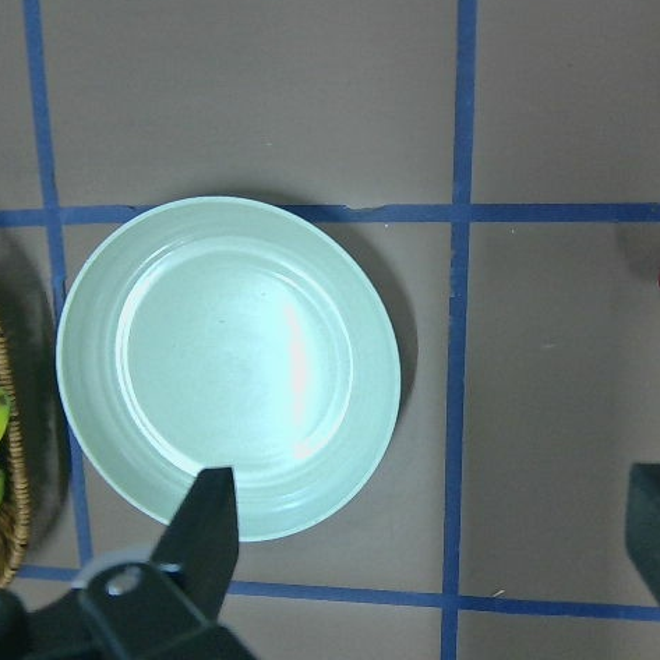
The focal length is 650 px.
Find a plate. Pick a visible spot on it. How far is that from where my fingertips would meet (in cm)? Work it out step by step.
Where the fingertips would meet: at (429, 482), depth: about 15.9 cm
Plate: at (225, 339), depth: about 37.6 cm
Ahead = object depth - fingertip depth = 37.6 - 15.9 = 21.7 cm
Right of the fingertips: about -10.2 cm
Down from the fingertips: about -2.9 cm
Total distance = sqrt(ahead^2 + right^2 + down^2) = sqrt(21.7^2 + (-10.2)^2 + (-2.9)^2) = 24.2 cm
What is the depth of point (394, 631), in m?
0.412
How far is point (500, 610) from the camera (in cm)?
40.0
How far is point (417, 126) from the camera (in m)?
0.345
